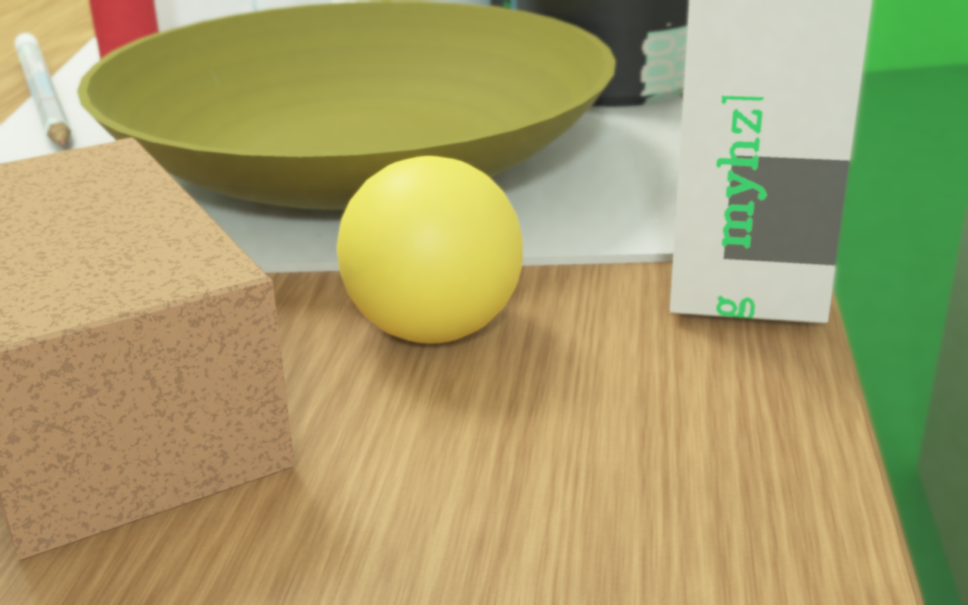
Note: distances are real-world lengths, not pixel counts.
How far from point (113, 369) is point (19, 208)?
0.062 metres

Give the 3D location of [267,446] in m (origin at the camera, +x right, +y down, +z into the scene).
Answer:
(-0.043, 0.029, 0.228)

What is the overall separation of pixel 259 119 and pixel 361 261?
16.7 cm

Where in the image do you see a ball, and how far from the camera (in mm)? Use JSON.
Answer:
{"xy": [429, 249], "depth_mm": 251}

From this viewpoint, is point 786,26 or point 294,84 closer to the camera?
point 786,26

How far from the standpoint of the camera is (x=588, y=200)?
349 mm

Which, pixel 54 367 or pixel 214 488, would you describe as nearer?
pixel 54 367

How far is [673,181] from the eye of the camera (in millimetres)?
361

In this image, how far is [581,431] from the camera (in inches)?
9.61

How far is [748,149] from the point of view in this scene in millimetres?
260

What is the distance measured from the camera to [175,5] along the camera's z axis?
500 millimetres

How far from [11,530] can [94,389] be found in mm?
30

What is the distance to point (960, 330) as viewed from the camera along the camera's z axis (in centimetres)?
132.1

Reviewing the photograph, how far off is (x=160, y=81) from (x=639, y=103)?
17.2cm

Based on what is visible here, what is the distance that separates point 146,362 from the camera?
0.680 feet

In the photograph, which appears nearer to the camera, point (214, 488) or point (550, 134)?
point (214, 488)

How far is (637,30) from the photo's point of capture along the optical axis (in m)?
0.407

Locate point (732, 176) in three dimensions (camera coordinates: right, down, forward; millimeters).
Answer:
(57, -29, 264)
